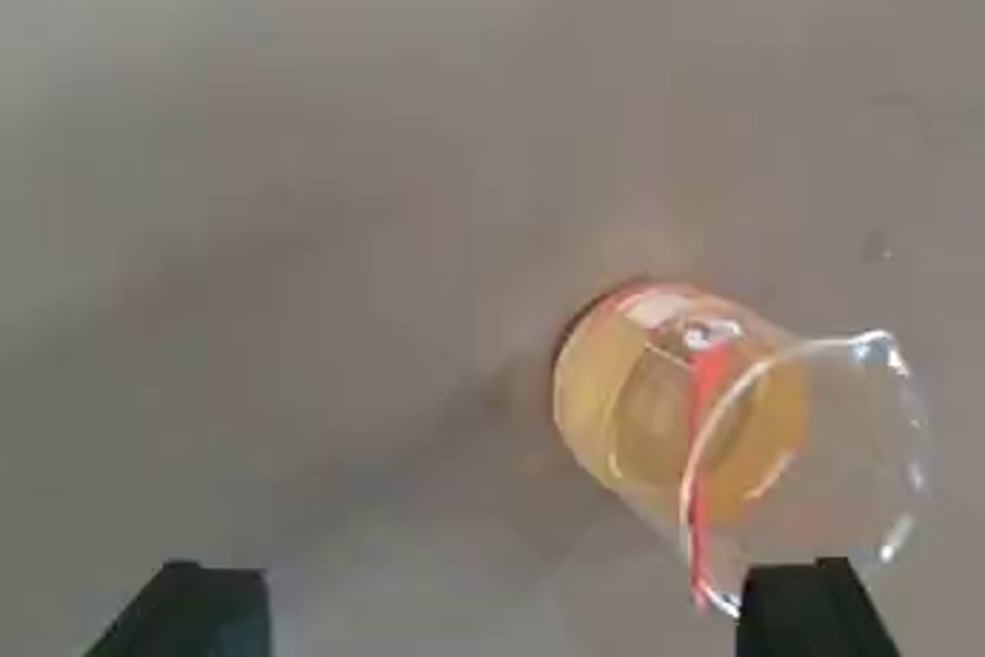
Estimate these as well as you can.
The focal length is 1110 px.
Input: Planning a pinch grasp on the solution: how wide is it? Reply in plain English.
Output: About 7.7cm across.
Input: Distance of the solution from the lens? Reply in plain English.
Output: Roughly 30.4cm from the viewpoint.
